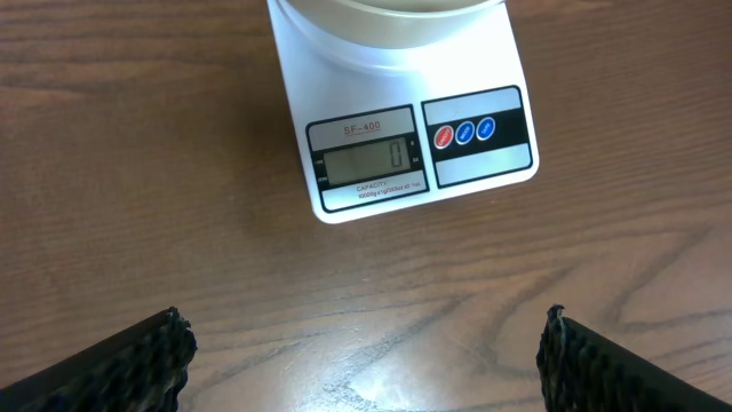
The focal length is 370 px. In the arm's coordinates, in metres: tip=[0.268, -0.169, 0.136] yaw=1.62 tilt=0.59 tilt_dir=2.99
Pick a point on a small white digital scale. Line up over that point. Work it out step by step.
Small white digital scale: pixel (413, 120)
Where the gripper would land: (336, 285)
Gap right in the image ≈ 0.044 m
Gap up in the image ≈ 0.102 m
Image right, in the arm's axes = (cos(yaw), sin(yaw)) = (cos(1.62), sin(1.62)) = (-0.049, 0.999)
Image up, in the arm's axes = (-sin(yaw), cos(yaw)) = (-0.999, -0.049)
Move = gap right * image right + gap up * image up = 0.044 * (-0.049, 0.999) + 0.102 * (-0.999, -0.049) = (-0.104, 0.039) m
Target = tip + move = (0.268, -0.169) + (-0.104, 0.039) = (0.164, -0.130) m
Distance to move = sqrt((-0.104)^2 + 0.039^2) = 0.111 m
Lined up before the move (within 0.02 m)? 0.111 >= 0.02, so no
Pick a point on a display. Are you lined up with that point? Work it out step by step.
Display: pixel (378, 159)
Where the gripper would land: (336, 285)
Gap right in the image ≈ 0.022 m
Gap up in the image ≈ 0.077 m
Image right, in the arm's axes = (cos(yaw), sin(yaw)) = (cos(1.62), sin(1.62)) = (-0.049, 0.999)
Image up, in the arm's axes = (-sin(yaw), cos(yaw)) = (-0.999, -0.049)
Move = gap right * image right + gap up * image up = 0.022 * (-0.049, 0.999) + 0.077 * (-0.999, -0.049) = (-0.078, 0.018) m
Target = tip + move = (0.268, -0.169) + (-0.078, 0.018) = (0.190, -0.151) m
Distance to move = sqrt((-0.078)^2 + 0.018^2) = 0.080 m
Lined up (within 0.02 m)? 0.080 >= 0.02, so no
